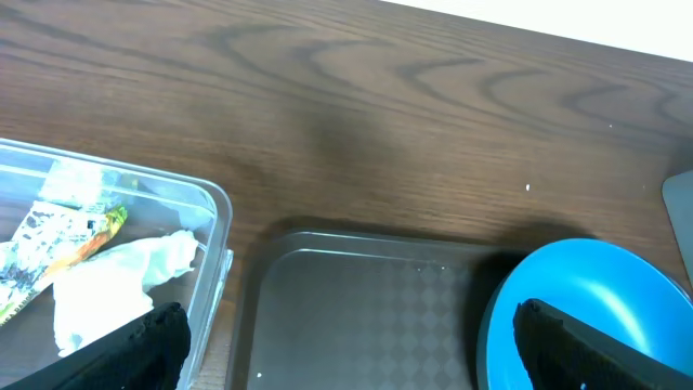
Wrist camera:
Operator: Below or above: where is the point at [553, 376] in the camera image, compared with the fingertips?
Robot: Below.
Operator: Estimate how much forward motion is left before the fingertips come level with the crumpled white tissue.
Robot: 4.3in.
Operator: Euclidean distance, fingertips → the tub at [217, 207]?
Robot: 4.7in.
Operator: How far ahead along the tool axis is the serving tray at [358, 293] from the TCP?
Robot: 5.8in.
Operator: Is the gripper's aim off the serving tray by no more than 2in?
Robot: No.
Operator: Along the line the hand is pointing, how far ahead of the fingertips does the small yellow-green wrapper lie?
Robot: 4.5in.
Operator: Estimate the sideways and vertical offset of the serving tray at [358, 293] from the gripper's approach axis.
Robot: Right 0.3in and down 4.8in.
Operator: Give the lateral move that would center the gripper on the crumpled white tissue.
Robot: Left 5.9in.
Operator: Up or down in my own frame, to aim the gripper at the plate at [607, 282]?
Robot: Down.
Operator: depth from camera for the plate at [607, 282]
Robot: 12.0in.
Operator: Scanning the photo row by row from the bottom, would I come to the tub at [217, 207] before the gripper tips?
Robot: No.
